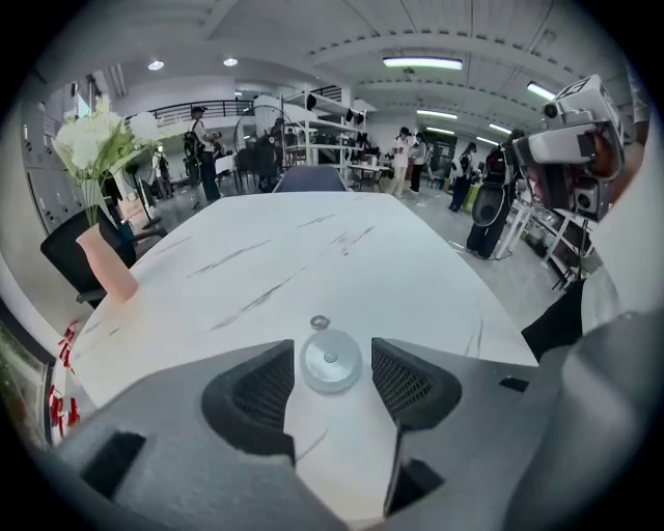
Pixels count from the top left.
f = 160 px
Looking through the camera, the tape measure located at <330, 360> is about 12.4 centimeters away.
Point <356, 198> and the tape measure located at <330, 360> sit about 49.8 centimeters from each other.
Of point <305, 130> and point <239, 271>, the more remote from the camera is point <305, 130>.
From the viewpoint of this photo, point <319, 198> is 50.5 centimeters away.
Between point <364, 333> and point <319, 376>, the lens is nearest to point <319, 376>.
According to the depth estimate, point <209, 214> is 42.4 centimeters from the camera.
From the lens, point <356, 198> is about 50.7 centimeters away.
